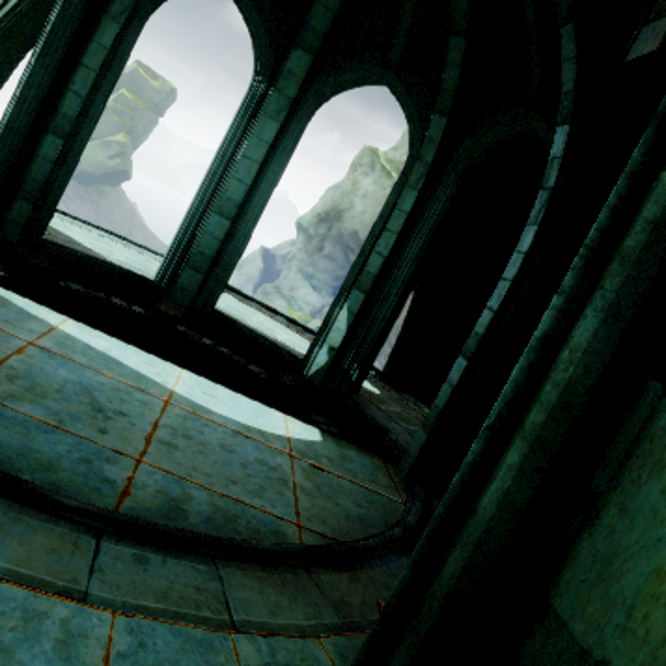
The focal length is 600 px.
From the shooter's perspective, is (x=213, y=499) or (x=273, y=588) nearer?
(x=273, y=588)

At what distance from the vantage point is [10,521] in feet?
13.0

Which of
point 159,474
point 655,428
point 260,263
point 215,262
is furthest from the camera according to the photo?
point 260,263

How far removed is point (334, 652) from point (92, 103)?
9575mm

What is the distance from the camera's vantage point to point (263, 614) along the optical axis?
431 cm

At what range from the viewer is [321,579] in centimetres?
509

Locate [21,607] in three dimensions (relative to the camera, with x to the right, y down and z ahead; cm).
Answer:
(-167, 146, 339)

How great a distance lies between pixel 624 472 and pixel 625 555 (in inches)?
13.3

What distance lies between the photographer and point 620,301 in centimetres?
256

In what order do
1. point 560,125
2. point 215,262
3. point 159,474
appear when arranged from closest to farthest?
point 159,474 → point 560,125 → point 215,262

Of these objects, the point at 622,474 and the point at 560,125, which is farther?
the point at 560,125

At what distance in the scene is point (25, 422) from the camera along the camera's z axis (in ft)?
17.2

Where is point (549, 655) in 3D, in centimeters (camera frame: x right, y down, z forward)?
(89, 131, 250)

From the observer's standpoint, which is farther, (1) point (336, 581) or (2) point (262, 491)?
(2) point (262, 491)

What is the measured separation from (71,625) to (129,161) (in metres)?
78.1

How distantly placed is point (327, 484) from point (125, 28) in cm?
835

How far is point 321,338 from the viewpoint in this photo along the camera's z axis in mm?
11572

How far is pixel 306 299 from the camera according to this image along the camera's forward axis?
53.4m

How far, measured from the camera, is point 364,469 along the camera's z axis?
8286 millimetres

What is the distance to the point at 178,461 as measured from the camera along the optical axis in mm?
5909

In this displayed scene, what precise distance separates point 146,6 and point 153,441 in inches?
316

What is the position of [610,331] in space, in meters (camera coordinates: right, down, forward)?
(1.22, -0.01, 2.57)

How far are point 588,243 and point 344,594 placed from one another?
3.56 metres
